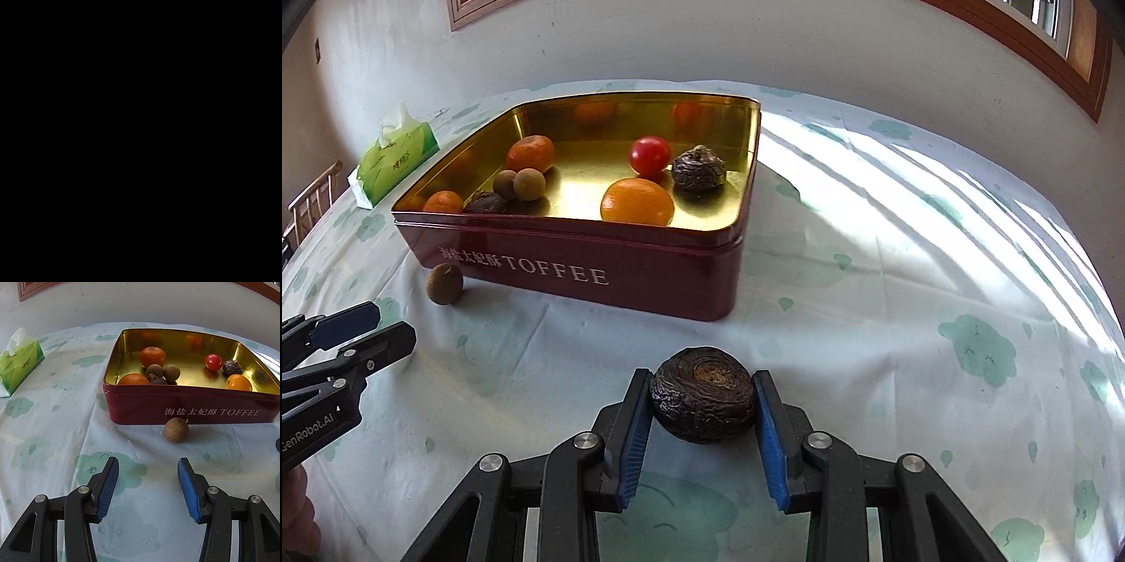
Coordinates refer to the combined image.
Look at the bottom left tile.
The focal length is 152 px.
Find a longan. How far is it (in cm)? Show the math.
Location: (176, 431)
Edge pixels: (174, 443), (178, 418)
Size in the image = sqrt((178 - 174)^2 + (443 - 418)^2) = 25 px
Actual size ≈ 2.4 cm
Depth = focal length * actual size / size in the image = 152 * 2.4 / 25 = 14.6 cm
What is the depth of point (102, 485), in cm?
8.2
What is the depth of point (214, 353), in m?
0.271
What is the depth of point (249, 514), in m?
0.053
